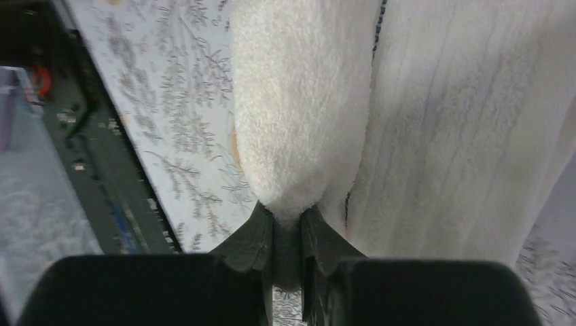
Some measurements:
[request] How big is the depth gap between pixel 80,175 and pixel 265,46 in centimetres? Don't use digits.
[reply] Nineteen centimetres.
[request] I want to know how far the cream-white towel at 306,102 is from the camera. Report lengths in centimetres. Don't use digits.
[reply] Eleven centimetres.
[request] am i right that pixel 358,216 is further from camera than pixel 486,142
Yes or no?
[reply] Yes.
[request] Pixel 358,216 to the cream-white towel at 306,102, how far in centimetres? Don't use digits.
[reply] Seven centimetres.
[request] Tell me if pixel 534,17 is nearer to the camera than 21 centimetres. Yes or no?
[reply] Yes.
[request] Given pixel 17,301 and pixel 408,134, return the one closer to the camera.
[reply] Pixel 408,134.
